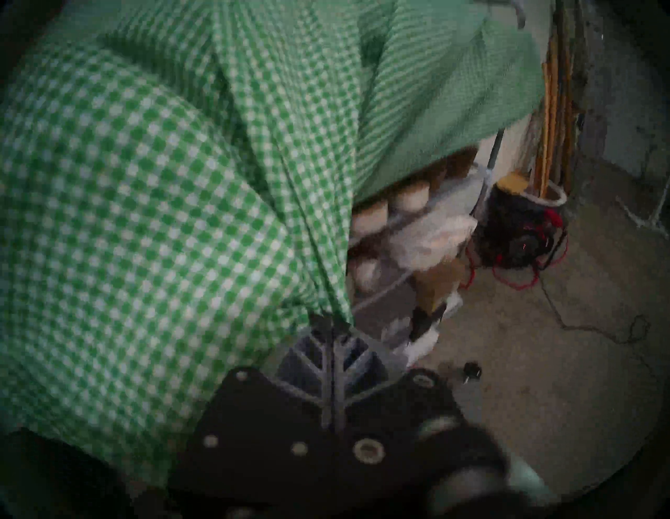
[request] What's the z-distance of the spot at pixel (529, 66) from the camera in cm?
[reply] That's 29.0 cm.
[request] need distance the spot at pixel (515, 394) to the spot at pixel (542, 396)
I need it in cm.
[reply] That's roughly 11.0 cm.
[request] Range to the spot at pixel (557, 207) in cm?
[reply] Approximately 97.0 cm.
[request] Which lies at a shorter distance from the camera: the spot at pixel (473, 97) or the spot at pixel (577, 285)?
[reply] Looks like the spot at pixel (473, 97).
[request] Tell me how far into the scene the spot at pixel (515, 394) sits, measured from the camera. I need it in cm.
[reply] Estimated at 76.5 cm.
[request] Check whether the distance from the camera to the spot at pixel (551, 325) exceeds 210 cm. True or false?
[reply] False.
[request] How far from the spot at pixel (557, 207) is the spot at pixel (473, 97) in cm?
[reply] About 105.3 cm apart.
